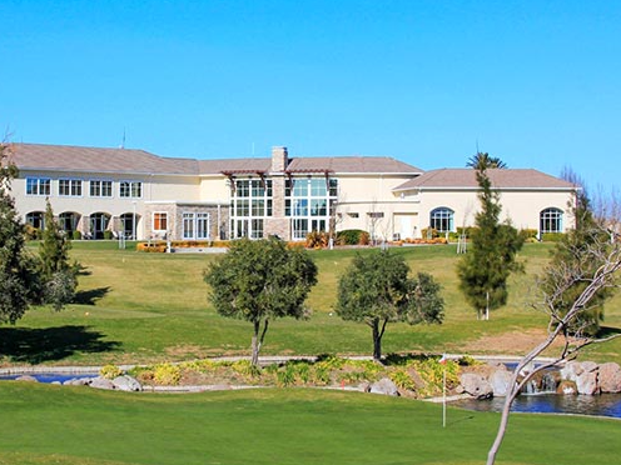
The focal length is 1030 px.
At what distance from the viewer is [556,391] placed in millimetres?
35668

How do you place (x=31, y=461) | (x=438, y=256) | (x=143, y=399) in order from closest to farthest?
(x=31, y=461) < (x=143, y=399) < (x=438, y=256)

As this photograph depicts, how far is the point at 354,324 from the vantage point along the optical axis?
47566 millimetres

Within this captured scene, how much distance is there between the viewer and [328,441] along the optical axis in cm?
2191

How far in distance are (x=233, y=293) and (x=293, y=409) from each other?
913 cm

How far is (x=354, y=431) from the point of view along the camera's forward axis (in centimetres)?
2311

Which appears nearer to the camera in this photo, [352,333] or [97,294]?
[352,333]

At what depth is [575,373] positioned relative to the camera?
3637cm

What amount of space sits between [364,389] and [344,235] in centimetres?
4609

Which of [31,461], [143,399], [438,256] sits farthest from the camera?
[438,256]

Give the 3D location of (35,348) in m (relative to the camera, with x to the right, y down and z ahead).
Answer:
(-10.71, 4.53, 39.49)

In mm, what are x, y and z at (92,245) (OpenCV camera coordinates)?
(-16752, 1024, 77825)

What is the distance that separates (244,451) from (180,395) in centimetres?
821

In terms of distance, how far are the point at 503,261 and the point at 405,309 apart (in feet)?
49.0

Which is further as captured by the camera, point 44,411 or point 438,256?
point 438,256

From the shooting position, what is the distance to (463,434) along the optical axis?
23160mm

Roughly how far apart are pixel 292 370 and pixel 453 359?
6.97 meters

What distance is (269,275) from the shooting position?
34392 millimetres

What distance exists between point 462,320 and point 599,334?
6639 mm

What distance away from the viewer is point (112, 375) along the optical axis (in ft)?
108

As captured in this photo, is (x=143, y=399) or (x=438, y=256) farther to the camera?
(x=438, y=256)

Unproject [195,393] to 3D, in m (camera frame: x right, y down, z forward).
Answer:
(-3.26, 4.57, 29.15)

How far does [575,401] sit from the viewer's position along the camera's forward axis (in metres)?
33.8
